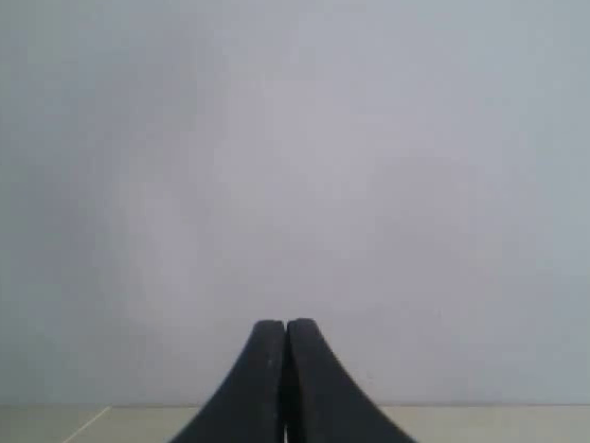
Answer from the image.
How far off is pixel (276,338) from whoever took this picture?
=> I'd estimate 10.5cm.
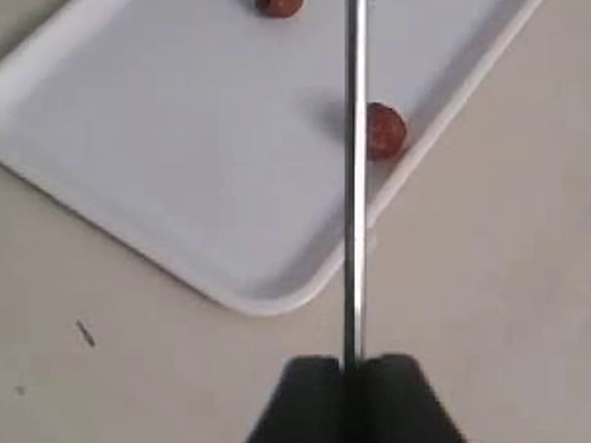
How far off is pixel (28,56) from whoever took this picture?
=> I'd estimate 48.0cm.
